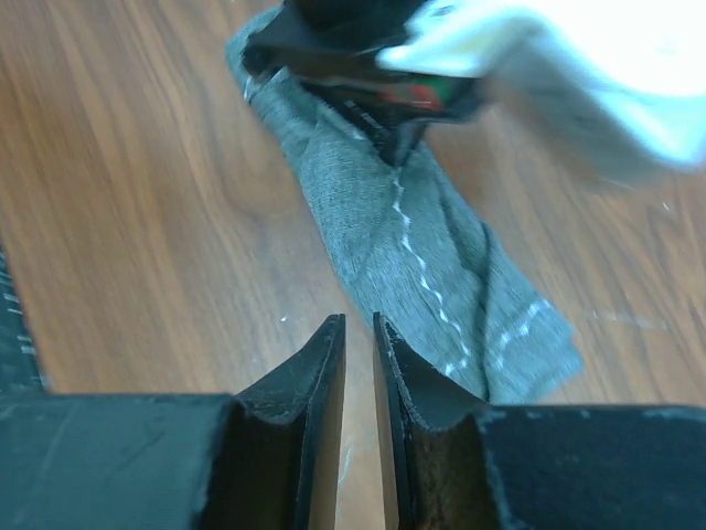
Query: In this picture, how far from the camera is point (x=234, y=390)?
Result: 25.5 centimeters
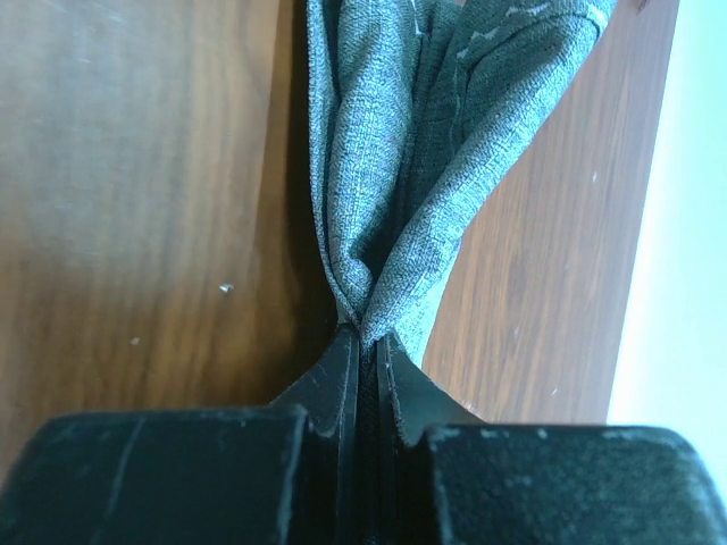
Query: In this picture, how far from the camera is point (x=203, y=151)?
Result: 13.3 centimeters
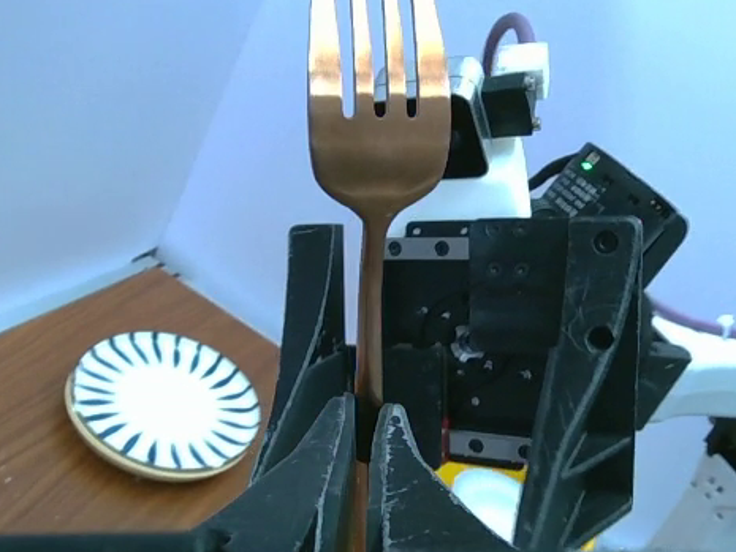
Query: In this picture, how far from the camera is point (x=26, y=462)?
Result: 56.4 centimeters
